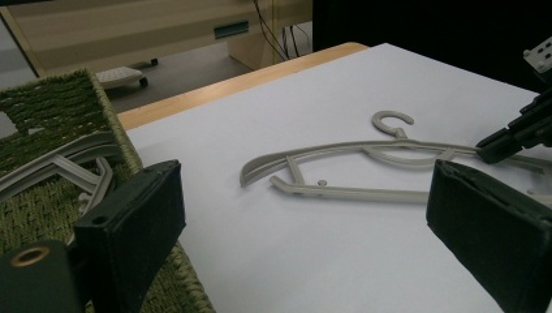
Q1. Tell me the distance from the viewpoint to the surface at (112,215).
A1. 6.2 centimetres

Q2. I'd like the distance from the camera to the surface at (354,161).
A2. 36.0 centimetres

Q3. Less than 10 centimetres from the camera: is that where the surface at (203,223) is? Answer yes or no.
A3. no

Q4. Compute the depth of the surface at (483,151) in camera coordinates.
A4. 35.1 centimetres

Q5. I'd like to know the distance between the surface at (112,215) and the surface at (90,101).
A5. 31.5 centimetres

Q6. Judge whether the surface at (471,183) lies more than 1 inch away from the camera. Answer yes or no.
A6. yes

